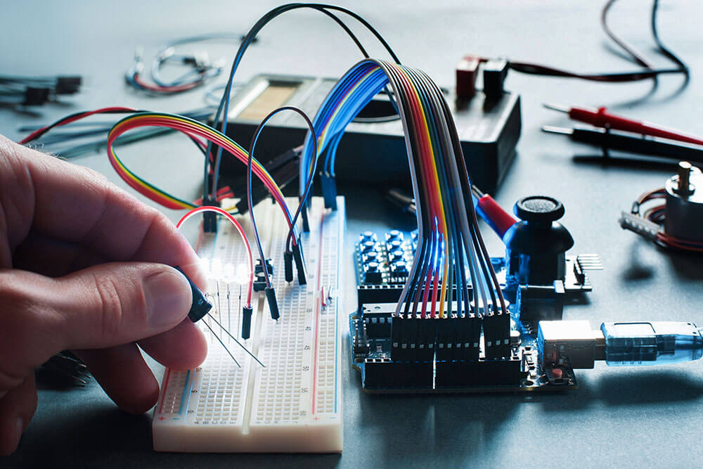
[request] Depth estimate for the wire bundle seen at 431,188, please.
[reply] Approx. 0.328 m
[request] What's the length of the vector from the white breadboard seen at 280,344 to the wire bundle seen at 431,188?
[reply] Approx. 0.074 m
[request] What's the camera's distance to the white breadboard?
[reply] Approx. 0.355 m
